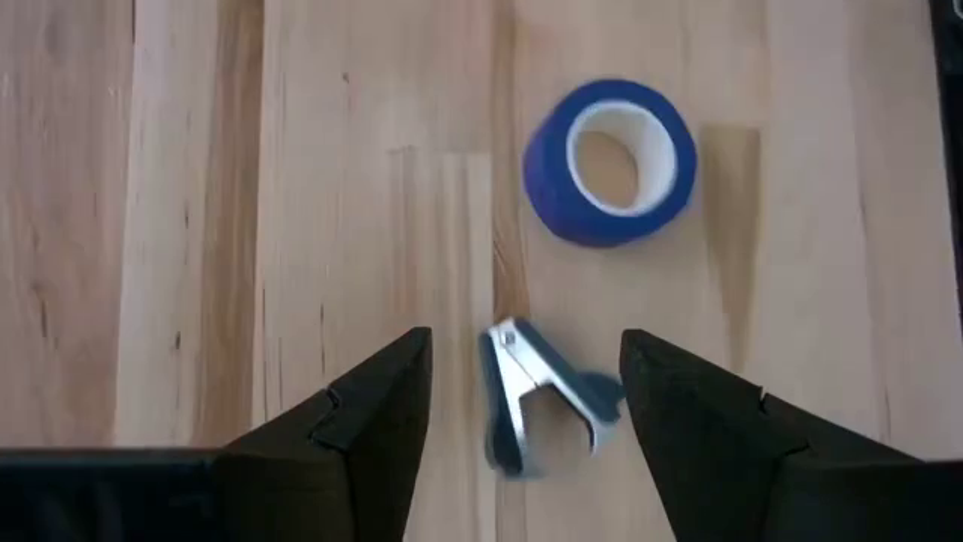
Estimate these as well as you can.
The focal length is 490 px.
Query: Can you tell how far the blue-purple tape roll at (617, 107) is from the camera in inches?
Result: 7.2 inches.
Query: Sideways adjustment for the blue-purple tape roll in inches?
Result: 1.6 inches to the right.
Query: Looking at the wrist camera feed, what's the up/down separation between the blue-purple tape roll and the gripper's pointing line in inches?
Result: 2.1 inches up.
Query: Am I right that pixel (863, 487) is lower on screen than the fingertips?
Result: Yes.
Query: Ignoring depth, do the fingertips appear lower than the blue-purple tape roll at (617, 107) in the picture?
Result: Yes.
